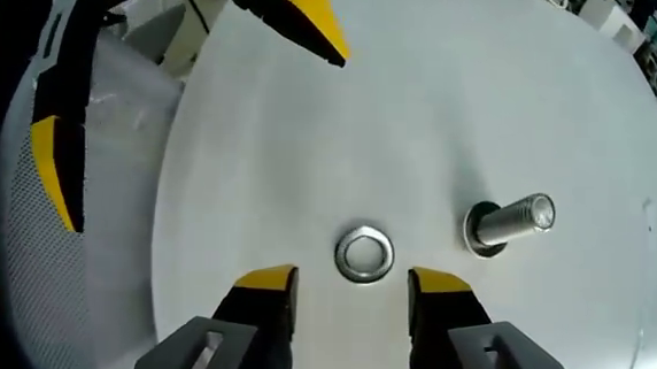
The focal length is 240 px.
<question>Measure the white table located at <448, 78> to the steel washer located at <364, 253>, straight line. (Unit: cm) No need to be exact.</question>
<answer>15 cm.</answer>
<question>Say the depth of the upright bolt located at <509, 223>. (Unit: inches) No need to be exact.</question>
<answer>4 in.</answer>
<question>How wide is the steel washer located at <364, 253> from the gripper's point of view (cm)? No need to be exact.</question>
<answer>3 cm.</answer>
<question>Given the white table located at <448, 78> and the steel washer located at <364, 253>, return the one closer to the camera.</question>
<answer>The steel washer.</answer>
